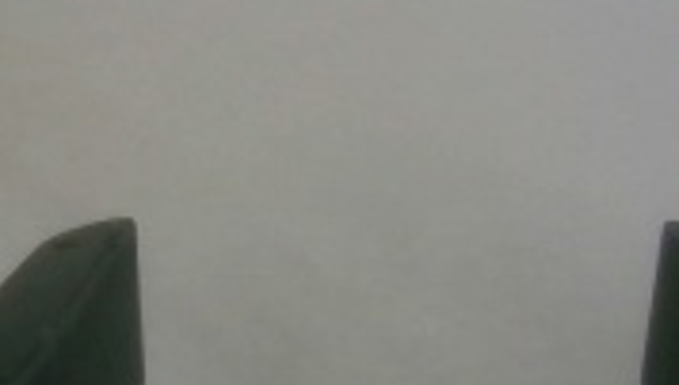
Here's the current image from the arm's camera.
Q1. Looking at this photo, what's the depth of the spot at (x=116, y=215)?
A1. Looks like 175 millimetres.

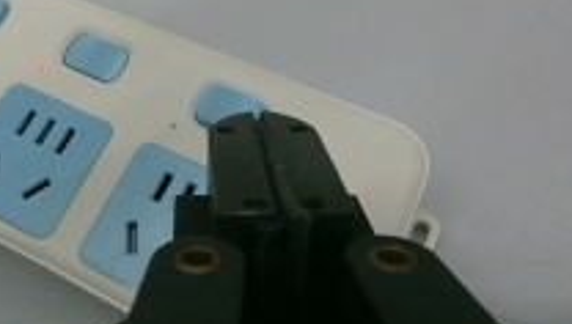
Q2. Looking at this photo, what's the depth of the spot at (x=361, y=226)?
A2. Looks like 84 millimetres.

